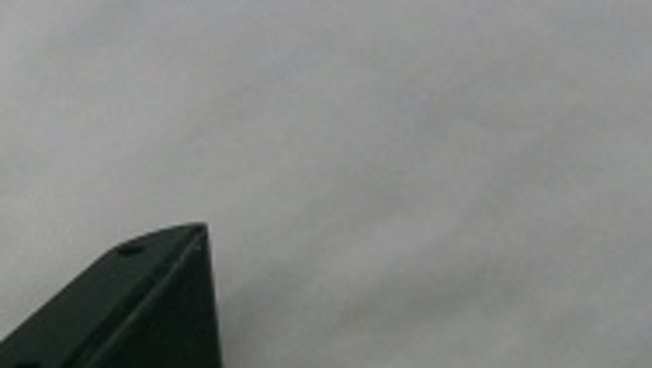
Of the two, the point at (601, 328) and the point at (459, 109), the one nearest the camera is the point at (601, 328).
Looking at the point at (320, 92) and the point at (462, 310), what sits nearer the lens is the point at (462, 310).
The depth of the point at (469, 112) is 4.8 inches.
